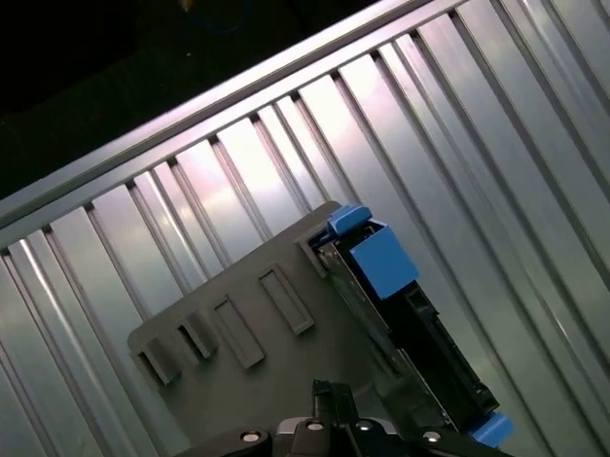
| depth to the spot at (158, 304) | 31.5cm |
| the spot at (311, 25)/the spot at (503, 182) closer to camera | The spot at (503, 182) |
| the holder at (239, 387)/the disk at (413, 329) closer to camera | The disk |
